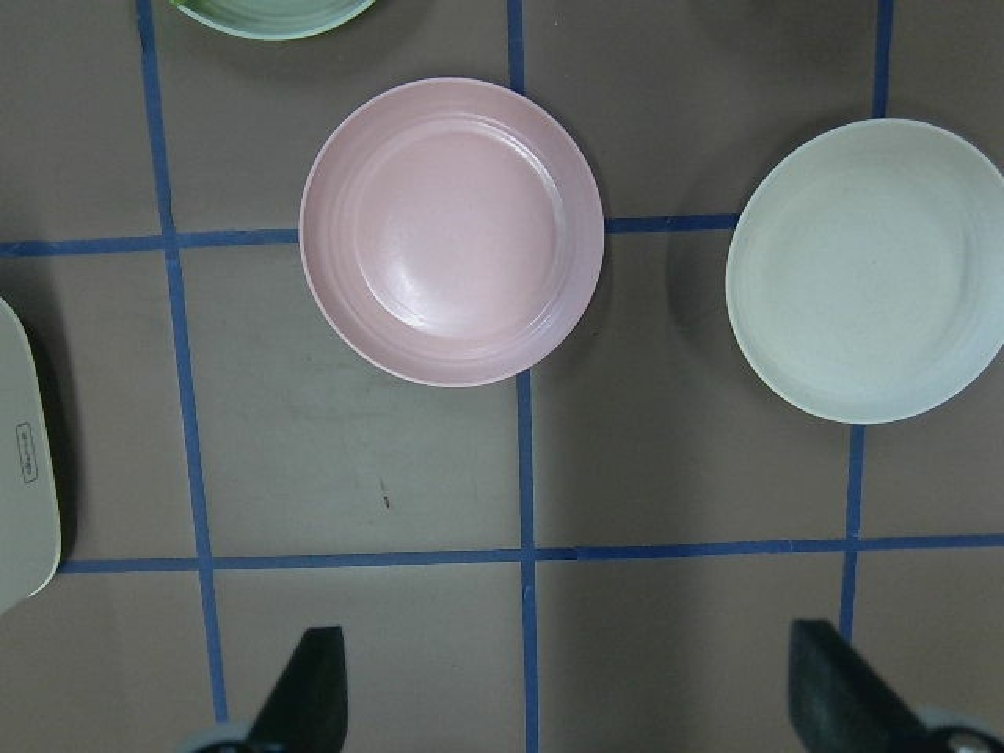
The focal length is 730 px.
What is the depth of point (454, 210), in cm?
50.1
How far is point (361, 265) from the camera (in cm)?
50.9
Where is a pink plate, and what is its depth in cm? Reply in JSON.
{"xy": [451, 212], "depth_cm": 50.1}
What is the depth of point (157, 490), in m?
0.548
